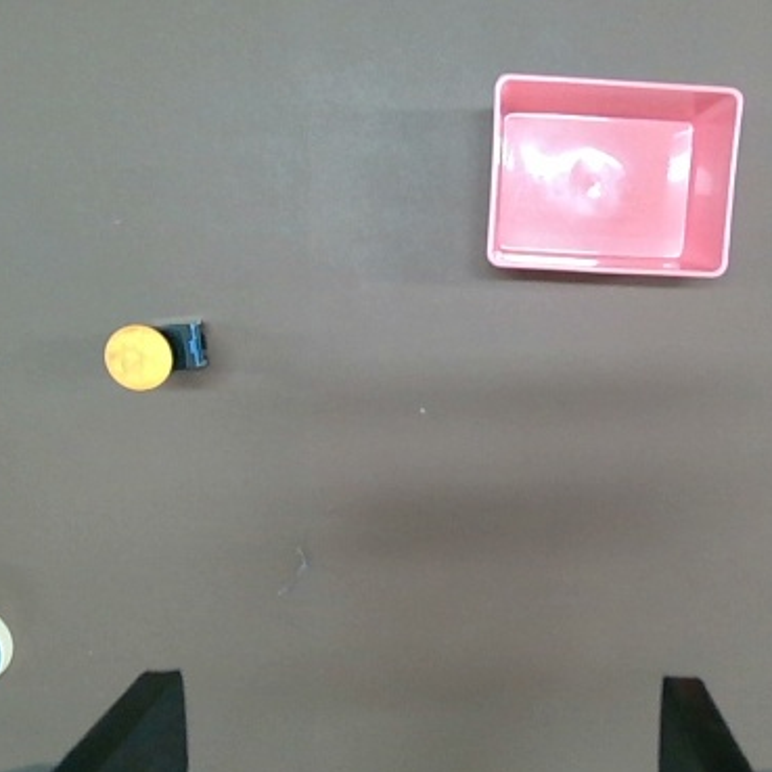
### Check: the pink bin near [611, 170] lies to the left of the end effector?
No.

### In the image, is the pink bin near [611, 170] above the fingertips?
Yes.

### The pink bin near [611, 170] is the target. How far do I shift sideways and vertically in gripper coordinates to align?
Right 0.100 metres, then up 0.170 metres.

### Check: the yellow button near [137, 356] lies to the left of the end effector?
Yes.

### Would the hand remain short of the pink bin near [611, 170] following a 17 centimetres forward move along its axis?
Yes.

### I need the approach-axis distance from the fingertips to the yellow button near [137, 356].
0.318 metres.

